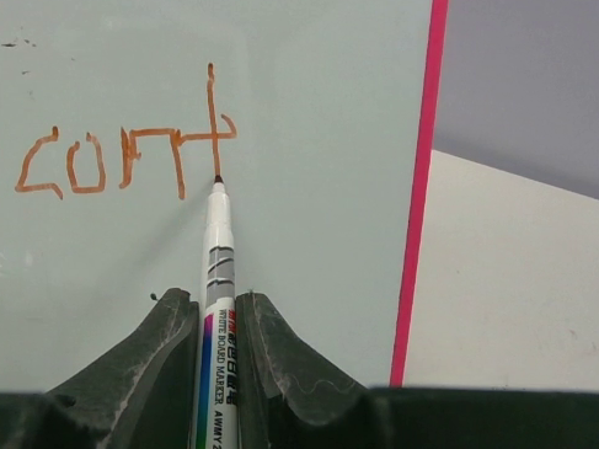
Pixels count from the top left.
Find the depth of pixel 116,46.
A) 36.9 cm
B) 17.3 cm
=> B
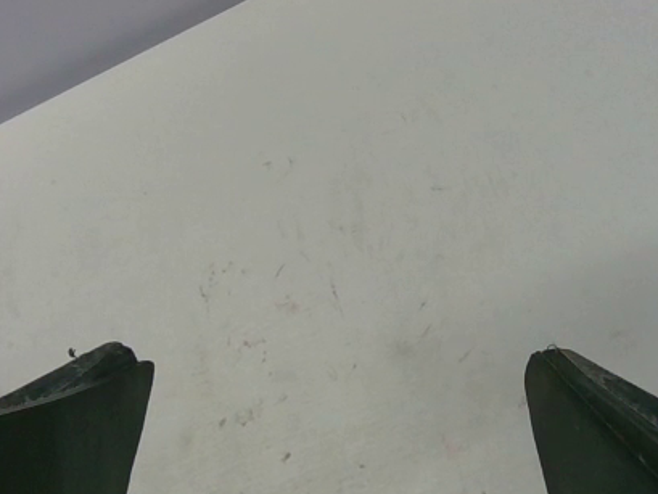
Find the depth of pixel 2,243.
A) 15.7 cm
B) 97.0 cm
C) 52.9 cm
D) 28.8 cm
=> C
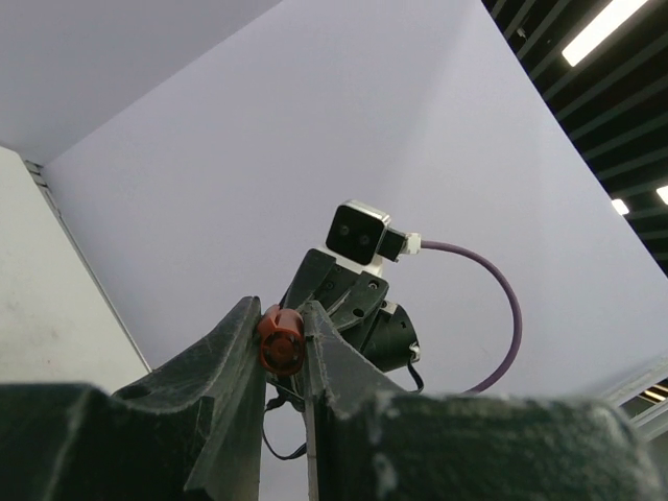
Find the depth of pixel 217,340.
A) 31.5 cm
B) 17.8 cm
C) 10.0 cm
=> C
